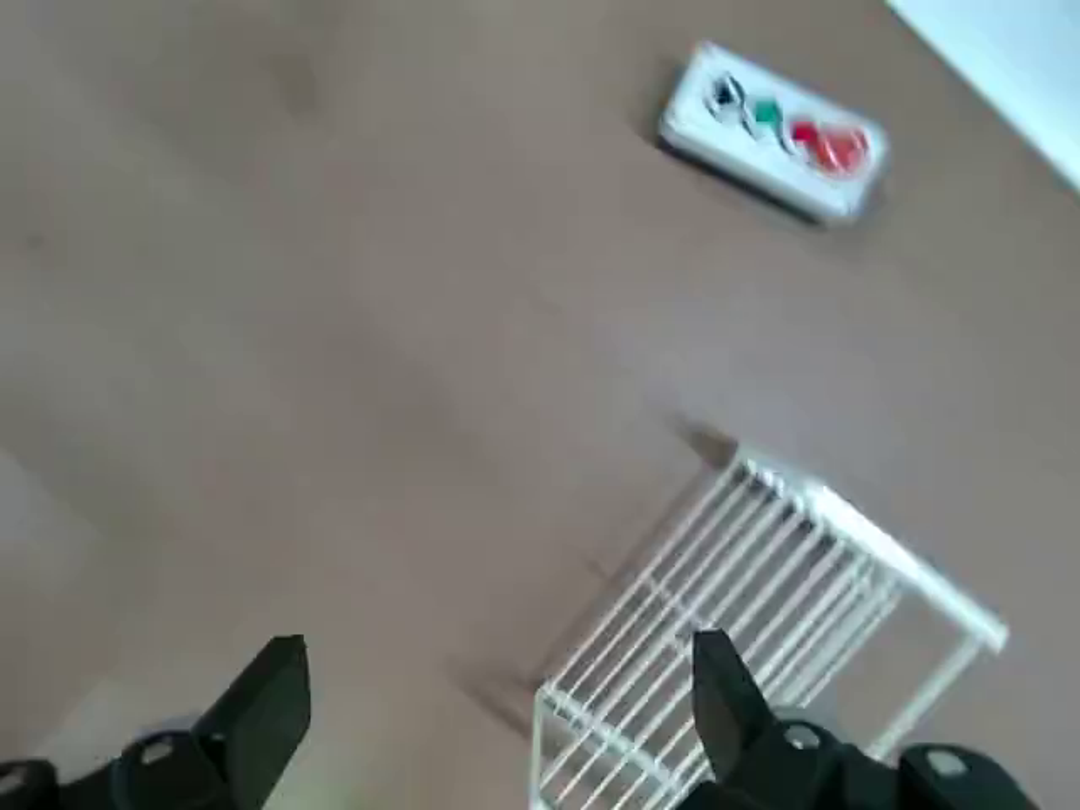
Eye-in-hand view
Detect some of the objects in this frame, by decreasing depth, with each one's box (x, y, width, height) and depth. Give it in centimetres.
1. white wire rack: [530, 451, 477, 359], 61.8 cm
2. white rectangular box: [660, 42, 229, 181], 51.9 cm

